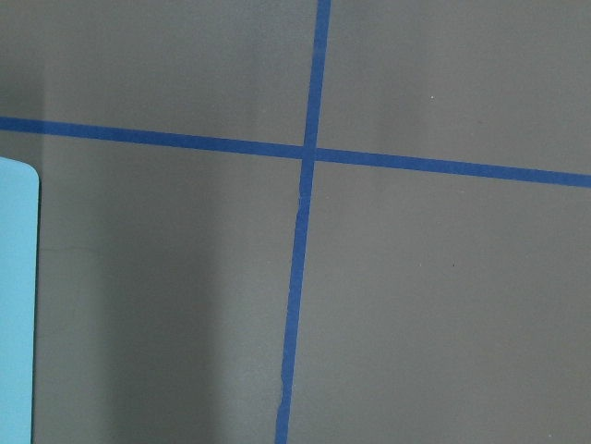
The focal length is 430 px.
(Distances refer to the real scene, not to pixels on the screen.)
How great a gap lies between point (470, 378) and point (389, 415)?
76 mm

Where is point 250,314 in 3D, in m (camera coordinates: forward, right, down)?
(0.348, -0.037, 0.077)

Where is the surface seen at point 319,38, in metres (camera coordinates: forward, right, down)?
(0.333, 0.018, -0.142)

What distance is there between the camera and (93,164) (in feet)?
1.087

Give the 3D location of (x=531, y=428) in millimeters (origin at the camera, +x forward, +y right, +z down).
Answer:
(369, 205, 181)

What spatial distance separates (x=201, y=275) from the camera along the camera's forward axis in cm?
34.3

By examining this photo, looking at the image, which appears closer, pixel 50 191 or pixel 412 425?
pixel 50 191

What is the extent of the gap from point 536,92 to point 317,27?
0.185m

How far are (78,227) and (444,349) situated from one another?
0.314 metres

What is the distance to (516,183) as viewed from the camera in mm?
351

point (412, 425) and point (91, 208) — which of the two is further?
point (412, 425)

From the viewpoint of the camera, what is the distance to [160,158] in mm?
334

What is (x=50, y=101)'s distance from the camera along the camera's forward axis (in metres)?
0.326

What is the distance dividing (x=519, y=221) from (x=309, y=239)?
0.175 m

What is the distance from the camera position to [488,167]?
34.8cm

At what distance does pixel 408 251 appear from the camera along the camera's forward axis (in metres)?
0.351

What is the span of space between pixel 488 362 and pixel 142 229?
30.8 cm

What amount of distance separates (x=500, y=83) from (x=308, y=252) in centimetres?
20.6

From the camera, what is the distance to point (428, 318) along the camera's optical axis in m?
0.356

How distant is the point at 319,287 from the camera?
1.145 ft
